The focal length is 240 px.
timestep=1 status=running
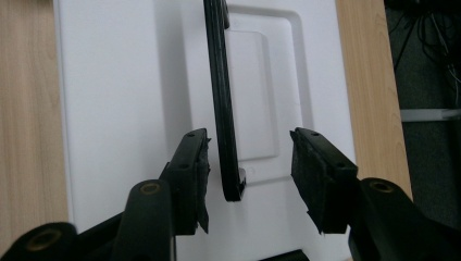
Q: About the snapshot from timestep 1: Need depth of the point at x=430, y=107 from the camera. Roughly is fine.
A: Around 133cm.
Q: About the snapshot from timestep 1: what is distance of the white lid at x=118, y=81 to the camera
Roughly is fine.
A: Its depth is about 11cm.
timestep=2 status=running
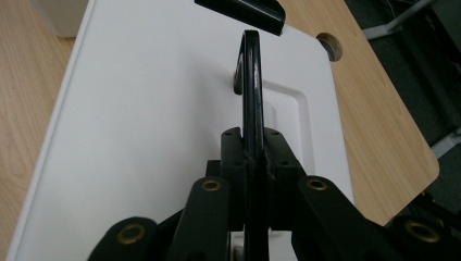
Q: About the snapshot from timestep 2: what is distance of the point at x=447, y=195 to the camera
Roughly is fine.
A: Close to 127cm.
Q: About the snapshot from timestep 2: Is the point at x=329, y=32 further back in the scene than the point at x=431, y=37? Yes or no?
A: No
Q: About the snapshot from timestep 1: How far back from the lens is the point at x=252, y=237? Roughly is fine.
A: Depth: 14cm.
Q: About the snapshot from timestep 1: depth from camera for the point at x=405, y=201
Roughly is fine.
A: Roughly 6cm.
